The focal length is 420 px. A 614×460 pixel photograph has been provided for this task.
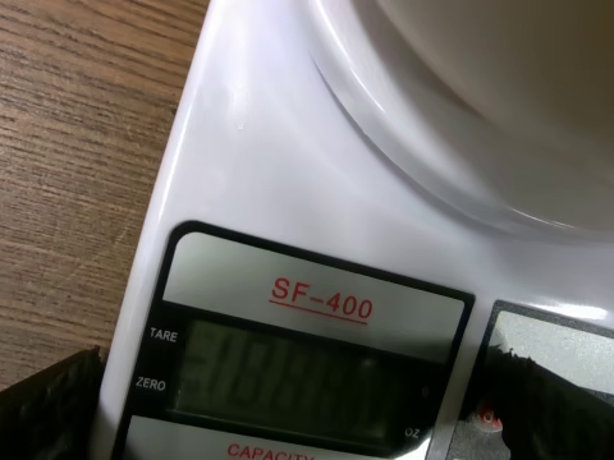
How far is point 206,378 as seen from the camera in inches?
3.35

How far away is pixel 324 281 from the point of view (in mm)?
88

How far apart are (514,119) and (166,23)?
0.288 ft

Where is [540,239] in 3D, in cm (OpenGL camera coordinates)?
(5.3, -0.2, -9.4)

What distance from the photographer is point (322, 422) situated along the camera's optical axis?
0.090 m

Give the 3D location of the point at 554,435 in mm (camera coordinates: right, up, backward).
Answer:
(48, -40, -79)

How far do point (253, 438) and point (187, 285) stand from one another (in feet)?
0.117

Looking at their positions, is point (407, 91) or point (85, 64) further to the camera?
point (85, 64)

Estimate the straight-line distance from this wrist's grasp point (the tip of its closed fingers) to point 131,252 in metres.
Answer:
0.052

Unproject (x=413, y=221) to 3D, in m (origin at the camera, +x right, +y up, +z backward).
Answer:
(0.023, 0.002, -0.091)

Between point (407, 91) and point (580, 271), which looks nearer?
point (407, 91)

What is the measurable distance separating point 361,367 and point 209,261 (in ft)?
0.131

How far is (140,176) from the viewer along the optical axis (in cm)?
10.4

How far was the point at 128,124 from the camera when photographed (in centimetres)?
10.4

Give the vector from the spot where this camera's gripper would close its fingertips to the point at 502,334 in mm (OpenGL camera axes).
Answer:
(46, 10, -1)

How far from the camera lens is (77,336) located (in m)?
0.099

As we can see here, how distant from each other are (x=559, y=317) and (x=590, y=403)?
30 mm

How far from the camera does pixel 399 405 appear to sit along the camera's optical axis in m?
0.093

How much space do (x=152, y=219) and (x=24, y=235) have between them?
3.9cm

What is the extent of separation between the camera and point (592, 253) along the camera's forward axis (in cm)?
9.9

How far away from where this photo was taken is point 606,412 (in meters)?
0.069

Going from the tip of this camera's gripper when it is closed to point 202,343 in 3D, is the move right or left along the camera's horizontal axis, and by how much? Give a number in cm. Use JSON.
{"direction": "left", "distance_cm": 2.1}

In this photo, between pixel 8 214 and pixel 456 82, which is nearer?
pixel 456 82
